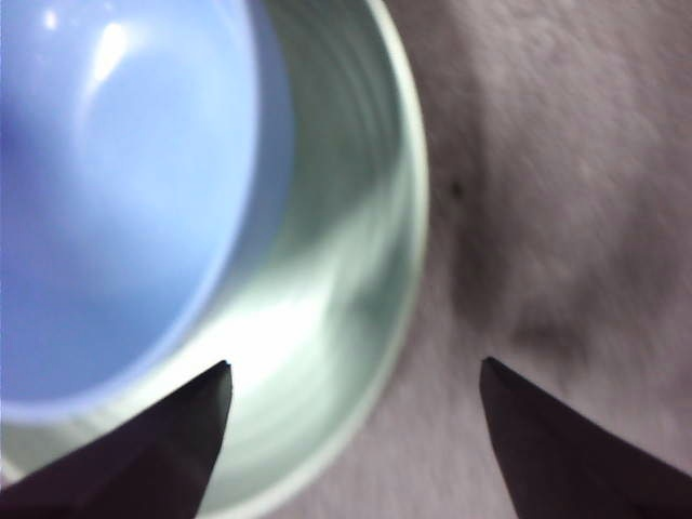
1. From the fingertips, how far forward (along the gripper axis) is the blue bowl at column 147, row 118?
7.0 cm
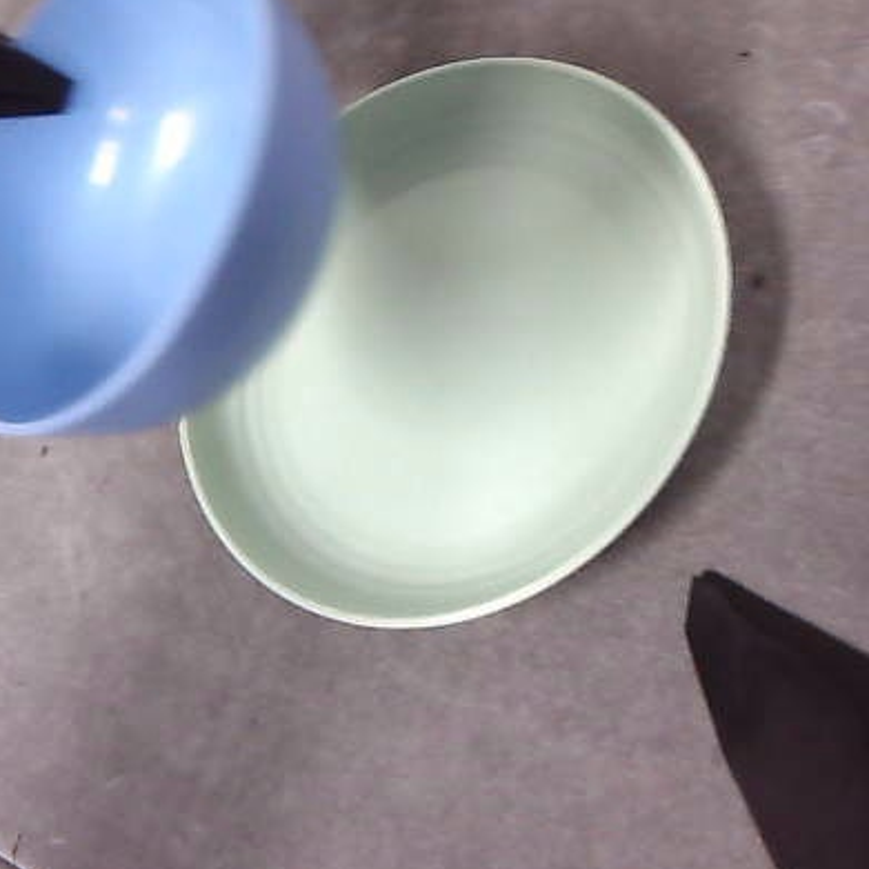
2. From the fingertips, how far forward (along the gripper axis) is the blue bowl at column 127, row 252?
21.9 cm
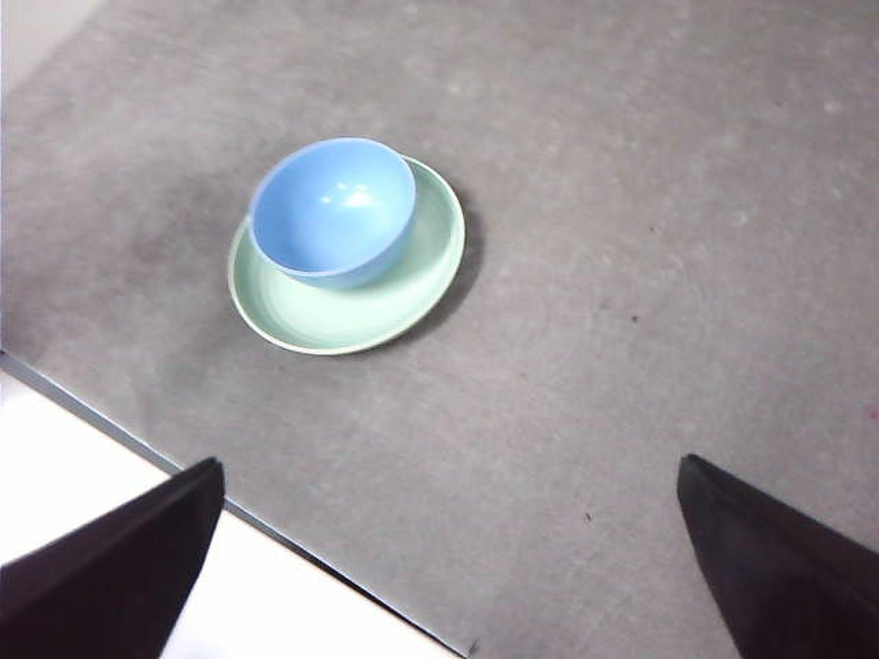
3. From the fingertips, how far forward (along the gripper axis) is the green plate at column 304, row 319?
37.1 cm
